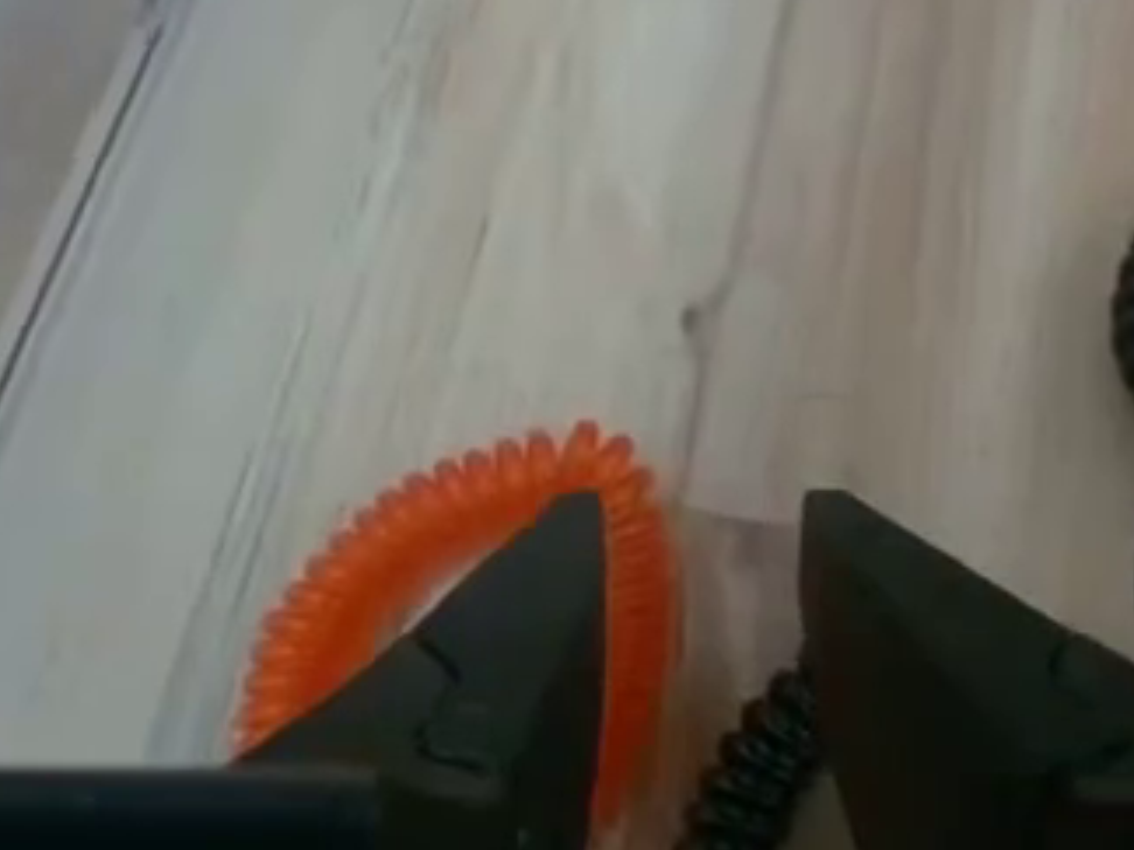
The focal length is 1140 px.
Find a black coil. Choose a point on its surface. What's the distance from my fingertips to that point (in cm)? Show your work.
Where the fingertips would meet: pixel (710, 548), depth: about 11.0 cm
Black coil: pixel (747, 774), depth: about 11.6 cm
Ahead = object depth - fingertip depth = 11.6 - 11.0 = 0.6 cm
Right of the fingertips: about 0.4 cm
Down from the fingertips: about 2.5 cm
Distance = sqrt(ahead^2 + right^2 + down^2) = sqrt(0.6^2 + 0.4^2 + 2.5^2) = 2.6 cm
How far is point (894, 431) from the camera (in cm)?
13.1
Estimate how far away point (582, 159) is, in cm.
15.2
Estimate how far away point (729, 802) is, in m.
0.115
